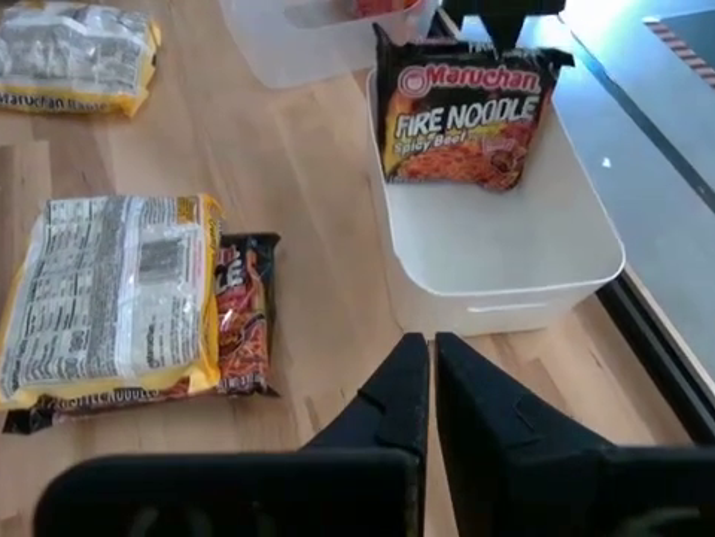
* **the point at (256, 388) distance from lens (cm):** 28.1
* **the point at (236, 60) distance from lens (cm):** 47.3
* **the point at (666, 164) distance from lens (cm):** 166.6
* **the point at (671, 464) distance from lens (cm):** 3.4
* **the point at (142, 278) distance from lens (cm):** 27.2
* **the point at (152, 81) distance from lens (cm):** 44.9
